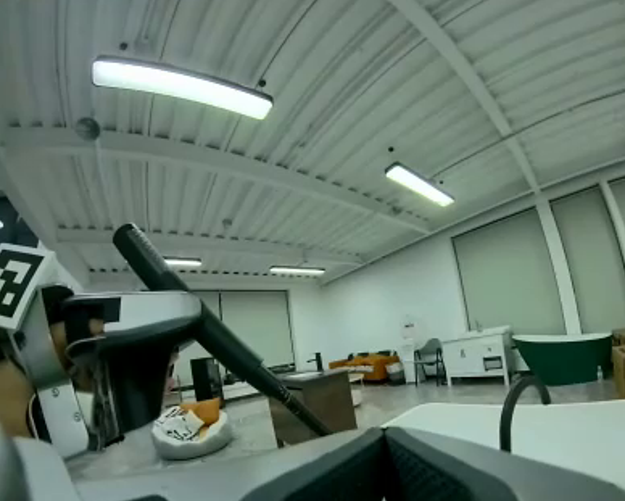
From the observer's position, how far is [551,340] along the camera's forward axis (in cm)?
187.6

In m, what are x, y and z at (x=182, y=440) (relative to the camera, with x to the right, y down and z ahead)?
(-1.525, 1.878, 2.088)

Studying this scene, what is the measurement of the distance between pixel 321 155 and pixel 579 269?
12.048ft

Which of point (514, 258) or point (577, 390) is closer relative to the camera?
point (577, 390)

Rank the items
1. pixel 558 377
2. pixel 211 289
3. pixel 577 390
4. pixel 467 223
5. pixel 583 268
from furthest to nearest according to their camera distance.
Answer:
1. pixel 211 289
2. pixel 467 223
3. pixel 583 268
4. pixel 558 377
5. pixel 577 390

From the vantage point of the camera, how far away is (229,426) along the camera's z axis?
2.454 metres

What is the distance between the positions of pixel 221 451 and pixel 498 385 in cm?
356.1

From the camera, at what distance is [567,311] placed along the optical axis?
202.6cm

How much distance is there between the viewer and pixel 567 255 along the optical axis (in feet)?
7.320

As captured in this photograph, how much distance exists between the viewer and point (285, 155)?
2.634 metres

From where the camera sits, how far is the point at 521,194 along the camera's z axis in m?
2.766

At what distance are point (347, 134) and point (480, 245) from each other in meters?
2.837

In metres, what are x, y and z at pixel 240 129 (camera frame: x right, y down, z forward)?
(-0.683, -1.108, 2.275)

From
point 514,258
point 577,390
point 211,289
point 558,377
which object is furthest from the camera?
point 211,289

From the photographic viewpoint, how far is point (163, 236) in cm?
383.1

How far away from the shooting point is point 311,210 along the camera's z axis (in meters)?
3.637

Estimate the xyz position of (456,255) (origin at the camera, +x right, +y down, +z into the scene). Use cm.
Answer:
(248.6, 0.1, 378.2)

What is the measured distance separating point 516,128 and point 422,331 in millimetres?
3556

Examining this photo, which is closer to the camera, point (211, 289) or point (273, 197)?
point (273, 197)

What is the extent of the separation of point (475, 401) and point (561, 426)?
2.114m

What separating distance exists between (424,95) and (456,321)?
3.371m

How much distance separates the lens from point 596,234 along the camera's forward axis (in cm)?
191.8

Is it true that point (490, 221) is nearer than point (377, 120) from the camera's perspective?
No
